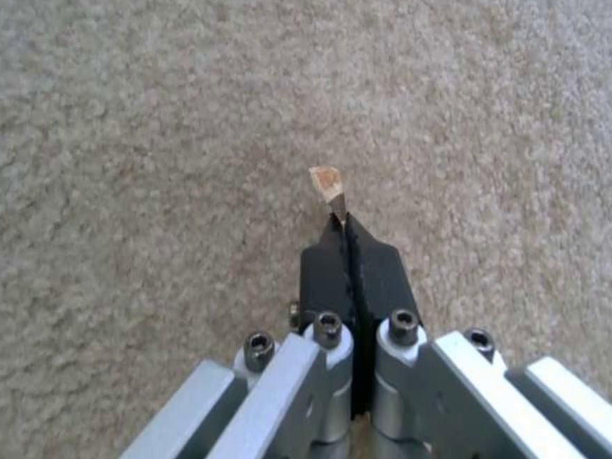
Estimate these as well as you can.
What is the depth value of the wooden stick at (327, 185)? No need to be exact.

5 inches

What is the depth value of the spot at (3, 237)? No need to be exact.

4 inches

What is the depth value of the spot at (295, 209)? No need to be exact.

5 inches

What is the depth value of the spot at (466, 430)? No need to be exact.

3 inches

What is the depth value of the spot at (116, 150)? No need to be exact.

5 inches

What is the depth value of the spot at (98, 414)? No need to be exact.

4 inches

